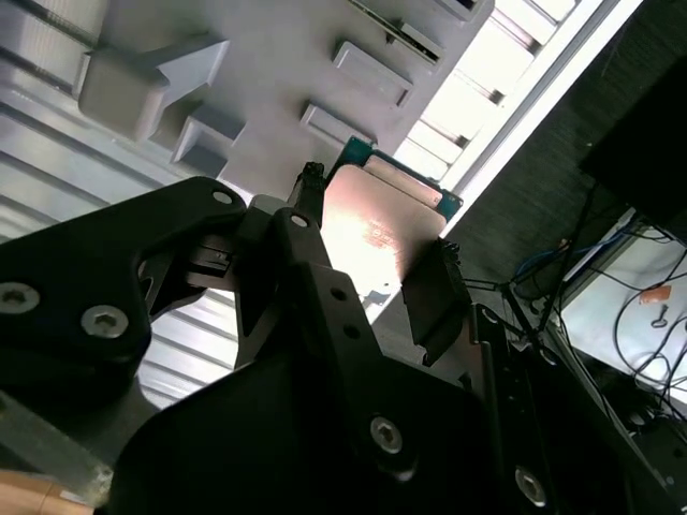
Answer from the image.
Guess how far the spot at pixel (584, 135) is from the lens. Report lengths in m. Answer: 1.170
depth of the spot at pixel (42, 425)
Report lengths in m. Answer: 0.056
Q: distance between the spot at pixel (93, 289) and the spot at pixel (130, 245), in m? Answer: 0.014
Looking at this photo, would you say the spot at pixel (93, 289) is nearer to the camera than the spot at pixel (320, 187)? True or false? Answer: True.
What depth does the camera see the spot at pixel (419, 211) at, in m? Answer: 0.143
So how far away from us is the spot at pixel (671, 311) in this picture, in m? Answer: 1.326
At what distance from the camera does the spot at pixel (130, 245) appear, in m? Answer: 0.079
